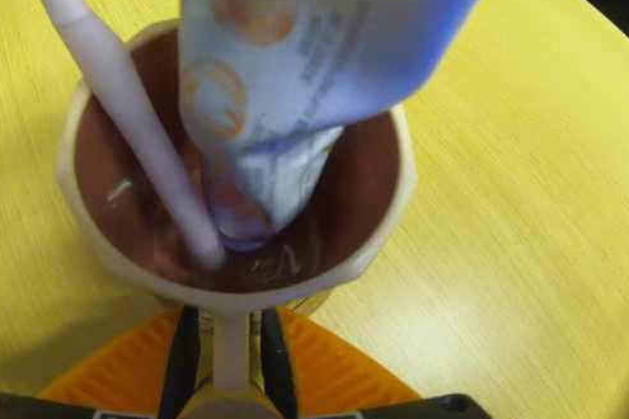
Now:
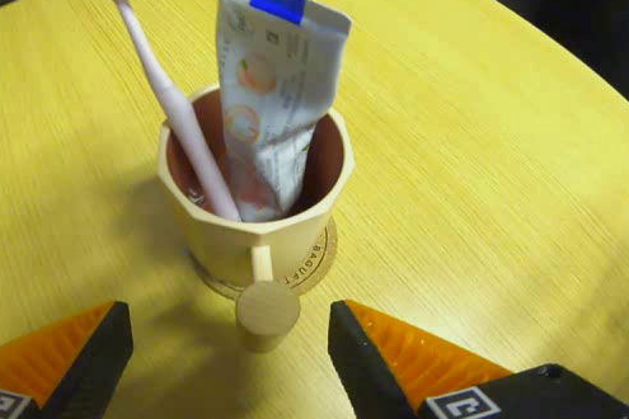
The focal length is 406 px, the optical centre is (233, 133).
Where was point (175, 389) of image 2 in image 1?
out of view
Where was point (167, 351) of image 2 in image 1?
hidden
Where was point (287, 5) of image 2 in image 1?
moved
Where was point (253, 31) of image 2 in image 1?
moved
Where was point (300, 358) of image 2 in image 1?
hidden
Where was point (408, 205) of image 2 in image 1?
[437, 201]
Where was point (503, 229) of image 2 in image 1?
[550, 236]
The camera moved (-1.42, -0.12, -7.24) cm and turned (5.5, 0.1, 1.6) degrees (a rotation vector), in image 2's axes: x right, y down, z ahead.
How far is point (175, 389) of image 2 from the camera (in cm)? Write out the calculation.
In image 1: out of view, so can't triangulate
Estimated depth ≈ 17.9 cm
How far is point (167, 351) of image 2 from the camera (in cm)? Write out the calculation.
In image 1: hidden, so can't triangulate
Estimated depth ≈ 19.4 cm
